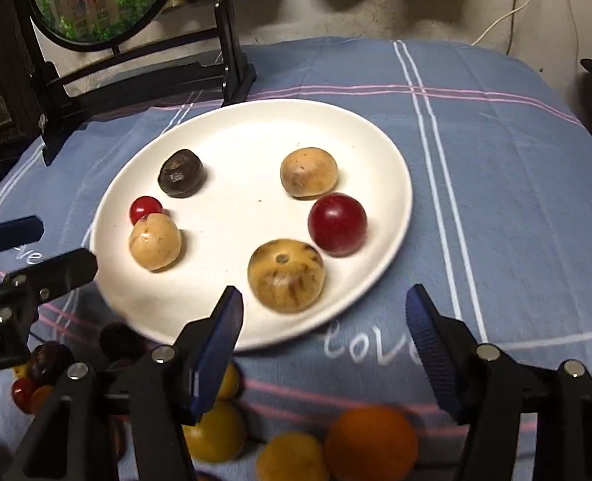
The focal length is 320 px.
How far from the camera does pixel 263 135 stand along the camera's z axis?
0.976 feet

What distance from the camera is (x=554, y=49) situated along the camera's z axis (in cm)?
63.6

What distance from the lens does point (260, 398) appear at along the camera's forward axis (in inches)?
6.53

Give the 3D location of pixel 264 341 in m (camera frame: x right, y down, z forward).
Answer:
(-0.016, 0.051, 0.153)

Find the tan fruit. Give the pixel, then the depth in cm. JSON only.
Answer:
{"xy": [287, 275], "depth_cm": 16.9}

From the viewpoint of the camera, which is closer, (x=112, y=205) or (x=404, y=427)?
(x=404, y=427)

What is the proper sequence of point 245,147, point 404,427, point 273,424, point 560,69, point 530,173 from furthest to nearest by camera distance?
point 560,69
point 245,147
point 530,173
point 273,424
point 404,427

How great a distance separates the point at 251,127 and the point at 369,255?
0.620ft

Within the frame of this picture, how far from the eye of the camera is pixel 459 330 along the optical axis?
8.3 cm

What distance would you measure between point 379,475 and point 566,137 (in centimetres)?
36.7

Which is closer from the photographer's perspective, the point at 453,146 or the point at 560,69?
the point at 453,146

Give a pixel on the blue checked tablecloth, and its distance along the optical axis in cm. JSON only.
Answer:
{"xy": [510, 184], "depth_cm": 21.4}

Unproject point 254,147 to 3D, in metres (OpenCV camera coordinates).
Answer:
(-0.041, -0.089, 0.294)

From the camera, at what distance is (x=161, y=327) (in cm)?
17.4

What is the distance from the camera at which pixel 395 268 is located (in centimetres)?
19.9

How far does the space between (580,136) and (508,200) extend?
0.196m

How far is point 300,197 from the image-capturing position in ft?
0.822

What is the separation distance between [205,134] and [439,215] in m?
0.237

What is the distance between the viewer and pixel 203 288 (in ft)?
0.695
